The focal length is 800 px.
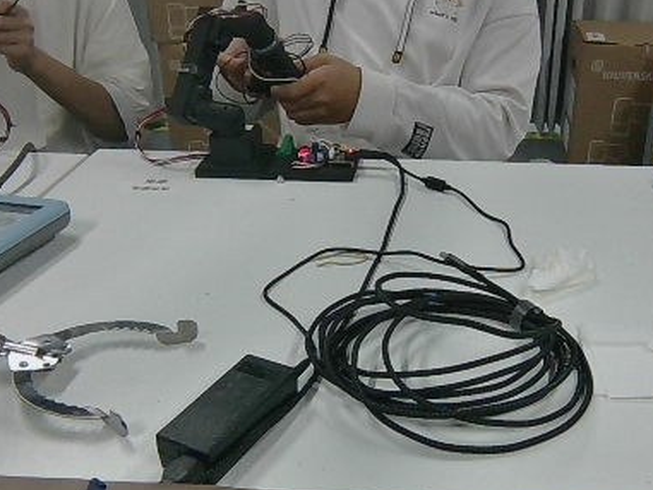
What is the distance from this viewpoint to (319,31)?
4.387 feet

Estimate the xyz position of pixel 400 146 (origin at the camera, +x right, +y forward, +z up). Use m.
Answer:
(0.113, 1.227, 0.151)

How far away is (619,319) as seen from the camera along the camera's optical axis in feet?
2.23

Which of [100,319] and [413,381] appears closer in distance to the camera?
[413,381]

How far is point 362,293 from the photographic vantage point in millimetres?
701

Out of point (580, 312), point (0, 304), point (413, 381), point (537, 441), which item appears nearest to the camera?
point (537, 441)

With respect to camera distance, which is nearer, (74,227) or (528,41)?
(74,227)

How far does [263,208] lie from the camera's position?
0.92 m

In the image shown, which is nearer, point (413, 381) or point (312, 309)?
point (413, 381)

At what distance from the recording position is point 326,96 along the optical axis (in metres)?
1.16

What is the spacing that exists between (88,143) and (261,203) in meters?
0.57

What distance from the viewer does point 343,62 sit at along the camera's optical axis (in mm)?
1181

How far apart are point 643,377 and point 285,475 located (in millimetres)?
291

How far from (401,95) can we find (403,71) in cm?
11.7

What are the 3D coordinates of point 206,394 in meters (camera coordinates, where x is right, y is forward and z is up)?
(-0.084, 0.569, -0.106)

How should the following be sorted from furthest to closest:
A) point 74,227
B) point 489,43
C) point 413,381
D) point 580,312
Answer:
point 489,43
point 74,227
point 580,312
point 413,381

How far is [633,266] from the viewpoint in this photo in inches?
30.09

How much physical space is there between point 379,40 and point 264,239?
0.58 metres

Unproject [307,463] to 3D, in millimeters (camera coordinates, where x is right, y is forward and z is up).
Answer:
(-13, 544, -150)

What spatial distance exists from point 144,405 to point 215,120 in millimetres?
484

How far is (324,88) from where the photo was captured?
1152mm

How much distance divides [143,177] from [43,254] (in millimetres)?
209

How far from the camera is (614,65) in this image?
8.685ft
